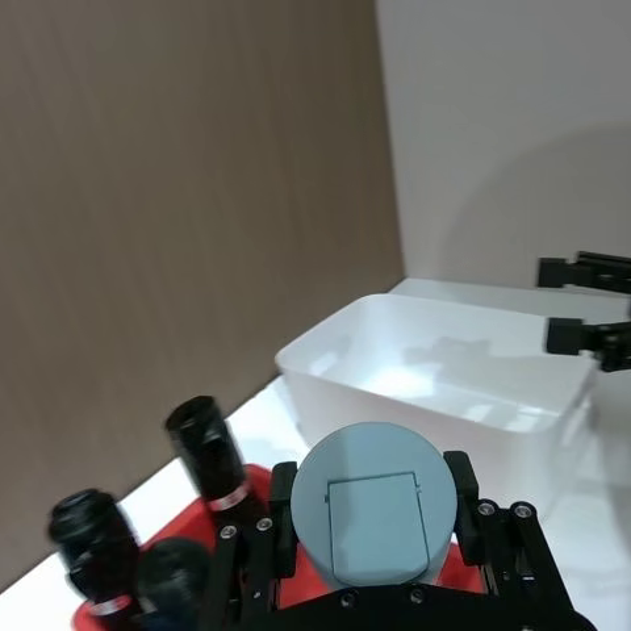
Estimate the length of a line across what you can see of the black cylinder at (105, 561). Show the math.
Actual size ≈ 4.4 cm
Edges: (68, 578), (136, 547)
Size in the image = √((136 − 68)² + (578 − 547)²) = 75 px
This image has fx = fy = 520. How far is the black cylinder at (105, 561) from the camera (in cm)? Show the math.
Distance = focal length × actual size / size in the image = 520 × 4.4 / 75 = 30.5 cm
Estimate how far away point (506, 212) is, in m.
0.836
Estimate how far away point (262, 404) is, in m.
0.684
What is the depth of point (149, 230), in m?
0.546
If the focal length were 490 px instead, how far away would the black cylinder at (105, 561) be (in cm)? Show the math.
Distance = focal length × actual size / size in the image = 490 × 4.4 / 75 = 28.7 cm
